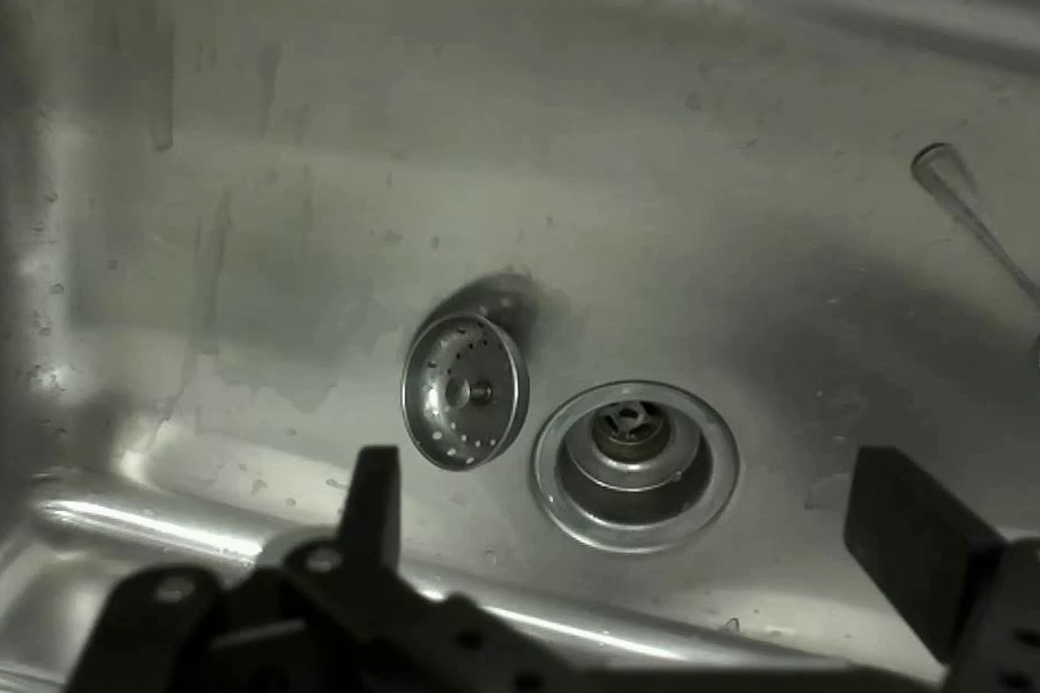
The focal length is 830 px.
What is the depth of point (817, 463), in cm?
45.4
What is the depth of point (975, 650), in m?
0.09
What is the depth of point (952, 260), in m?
0.39
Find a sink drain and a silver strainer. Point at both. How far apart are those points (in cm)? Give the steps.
Sink drain: pixel (633, 446), depth ≈ 48.1 cm
Silver strainer: pixel (465, 378), depth ≈ 44.5 cm
Gap across the image ≈ 10.4 cm
Depth gap = 48.1 − 44.5 = 3.6 cm
Straight-line distance = √(gap across the image² + depth gap²) = √(10.4² + 3.6²) = 11.0 cm
